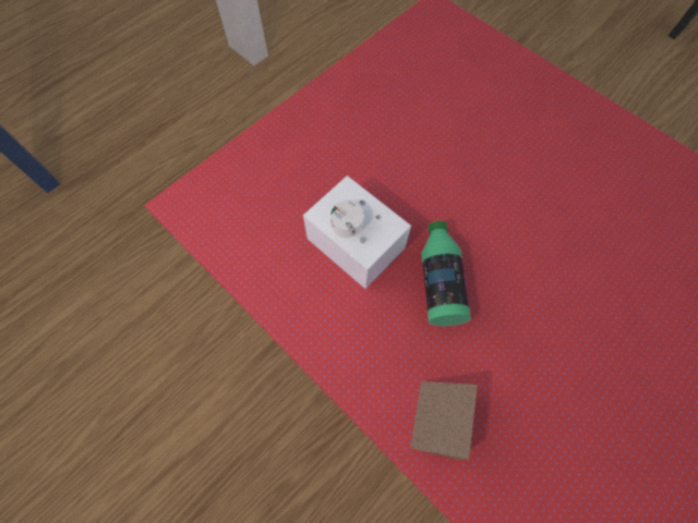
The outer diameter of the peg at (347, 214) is 4.7 cm.
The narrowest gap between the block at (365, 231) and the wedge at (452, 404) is 16.1 cm.
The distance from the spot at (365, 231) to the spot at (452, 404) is 26.4 cm.
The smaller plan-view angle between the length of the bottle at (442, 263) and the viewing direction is 2 degrees.
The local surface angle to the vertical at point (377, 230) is 90 degrees.
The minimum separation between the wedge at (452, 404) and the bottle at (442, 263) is 8.3 cm.
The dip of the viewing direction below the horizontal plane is 66 degrees.
